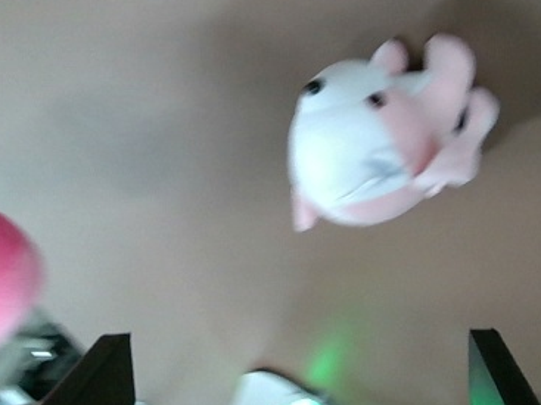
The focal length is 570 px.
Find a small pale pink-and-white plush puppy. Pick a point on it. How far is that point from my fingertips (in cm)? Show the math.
Where the fingertips would meet: pixel (302, 340), depth ≈ 16.4 cm
Small pale pink-and-white plush puppy: pixel (386, 134), depth ≈ 36.0 cm
Forward = object depth - fingertip depth = 36.0 - 16.4 = 19.6 cm
Right of the fingertips ≈ 4.0 cm
Down from the fingertips ≈ -5.9 cm
Distance = √(forward² + right² + down²) = √(19.6² + 4.0² + (-5.9)²) = 20.9 cm
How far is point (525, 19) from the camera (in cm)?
42.5
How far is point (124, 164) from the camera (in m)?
0.80
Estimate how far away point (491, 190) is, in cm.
53.5
